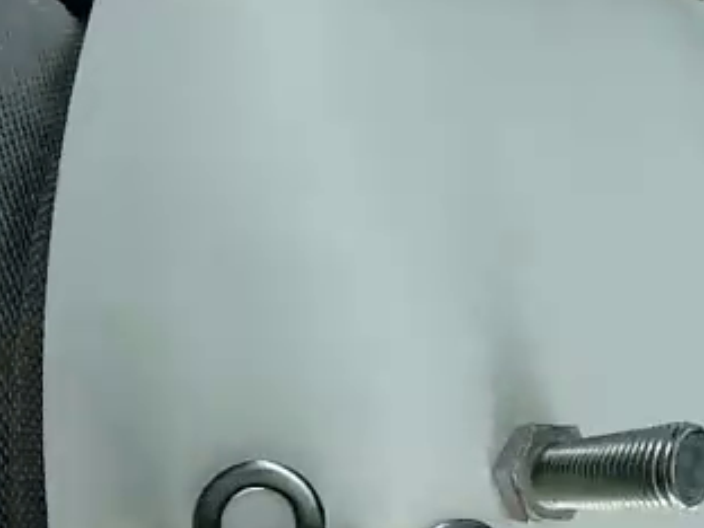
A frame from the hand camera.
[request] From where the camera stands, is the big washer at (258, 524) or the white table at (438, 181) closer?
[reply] the big washer
